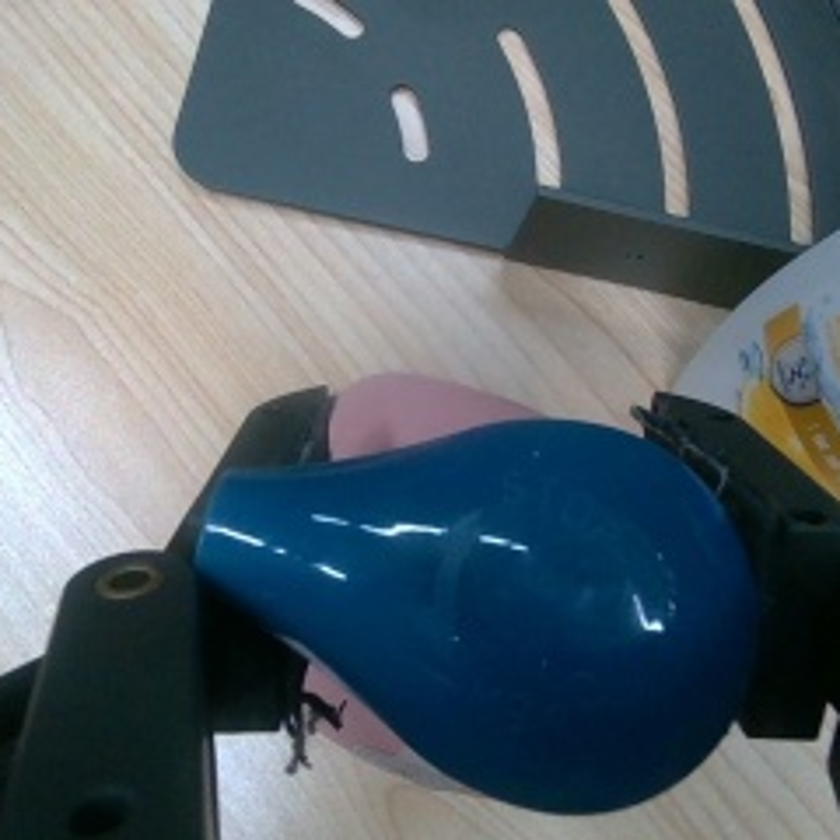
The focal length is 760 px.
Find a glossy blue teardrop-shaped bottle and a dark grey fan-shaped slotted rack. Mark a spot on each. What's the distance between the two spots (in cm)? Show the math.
Glossy blue teardrop-shaped bottle: pixel (498, 568), depth ≈ 7.1 cm
Dark grey fan-shaped slotted rack: pixel (285, 131), depth ≈ 22.4 cm
Gap in the image plane ≈ 10.9 cm
Depth gap = 22.4 - 7.1 = 15.3 cm
Total distance = √(gap in the image plane² + depth gap²) = √(10.9² + 15.3²) = 18.8 cm
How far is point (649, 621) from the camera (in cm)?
6.9
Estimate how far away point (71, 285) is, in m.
0.213
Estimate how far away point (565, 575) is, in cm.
7.0
